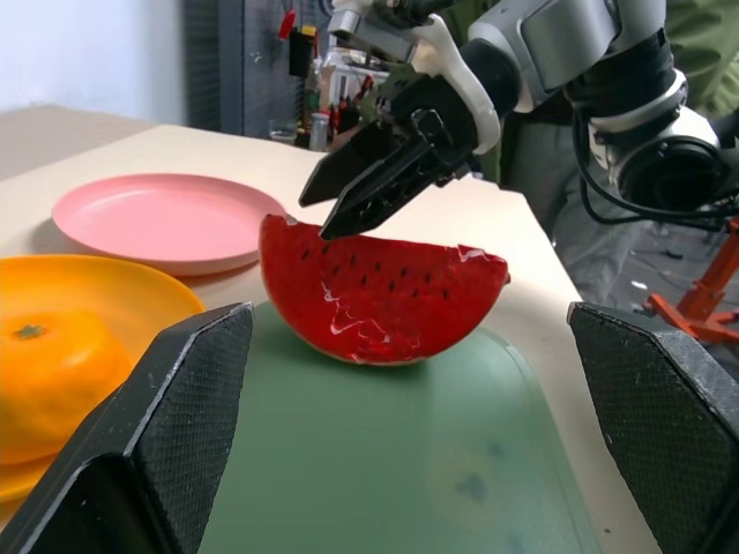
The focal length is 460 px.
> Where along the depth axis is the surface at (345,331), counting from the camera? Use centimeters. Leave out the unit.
27.9
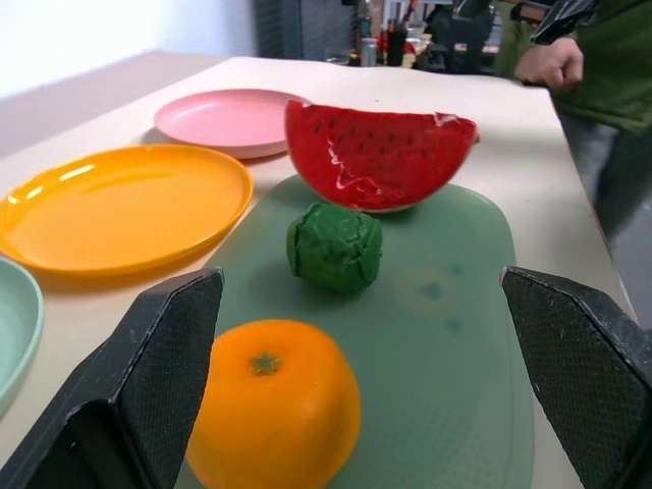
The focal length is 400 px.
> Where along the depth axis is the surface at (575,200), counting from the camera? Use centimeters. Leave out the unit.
36.5
